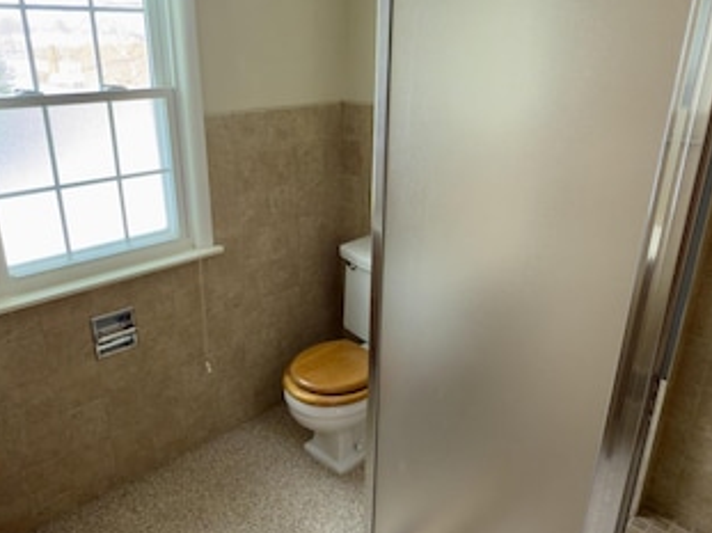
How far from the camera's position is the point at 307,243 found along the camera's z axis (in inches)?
94.8

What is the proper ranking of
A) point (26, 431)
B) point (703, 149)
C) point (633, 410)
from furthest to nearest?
point (26, 431) > point (633, 410) > point (703, 149)

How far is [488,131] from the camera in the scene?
1.01m

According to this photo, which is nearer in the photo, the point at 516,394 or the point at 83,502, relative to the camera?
the point at 516,394

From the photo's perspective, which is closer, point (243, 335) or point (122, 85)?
point (122, 85)

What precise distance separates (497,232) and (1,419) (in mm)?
1591

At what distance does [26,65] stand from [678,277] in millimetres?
1667

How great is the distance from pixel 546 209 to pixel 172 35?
140cm

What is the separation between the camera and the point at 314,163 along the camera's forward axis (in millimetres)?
2309

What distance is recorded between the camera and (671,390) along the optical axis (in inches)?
72.9

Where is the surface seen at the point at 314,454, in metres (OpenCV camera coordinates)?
(-0.18, 0.76, 2.27)

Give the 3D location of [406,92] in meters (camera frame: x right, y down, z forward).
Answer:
(0.10, -0.35, 1.12)

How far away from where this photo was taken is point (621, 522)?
101 cm

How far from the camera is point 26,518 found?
1819mm

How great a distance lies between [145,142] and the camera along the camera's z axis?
1864mm

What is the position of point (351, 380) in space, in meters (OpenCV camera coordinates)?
(-0.02, 0.42, 2.06)

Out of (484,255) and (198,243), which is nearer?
(484,255)

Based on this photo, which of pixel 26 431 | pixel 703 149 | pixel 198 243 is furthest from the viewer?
pixel 198 243

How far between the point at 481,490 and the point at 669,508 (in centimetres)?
113

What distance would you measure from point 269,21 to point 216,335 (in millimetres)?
1199

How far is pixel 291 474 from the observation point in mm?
2177

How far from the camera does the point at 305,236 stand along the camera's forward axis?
2.39m

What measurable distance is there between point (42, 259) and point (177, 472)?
0.99 metres
